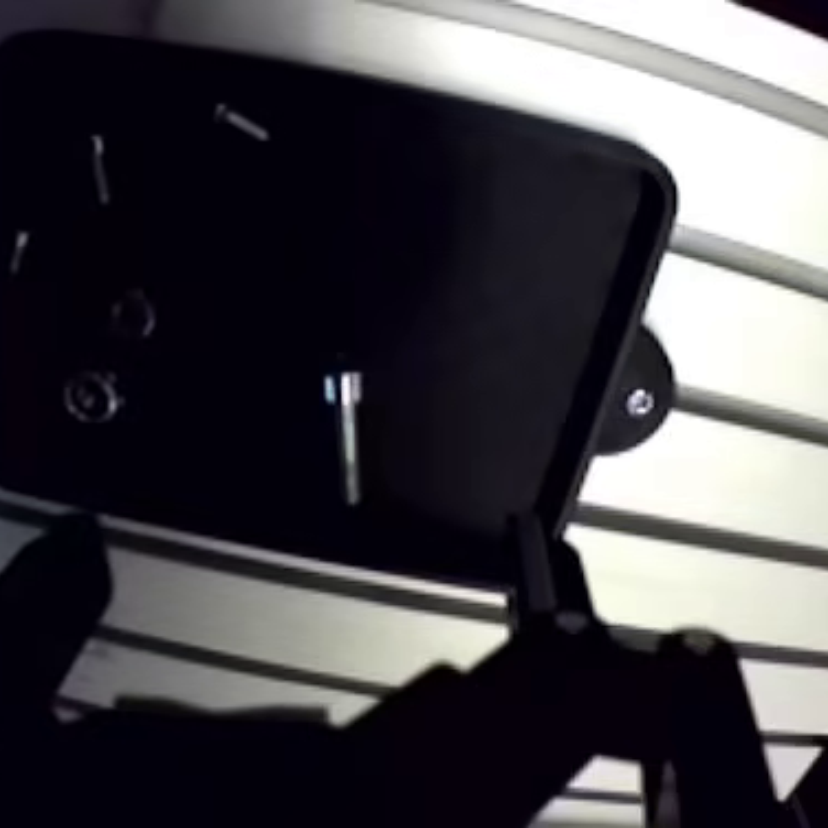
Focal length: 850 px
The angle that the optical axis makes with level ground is 63°.
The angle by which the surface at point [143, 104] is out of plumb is 89°.
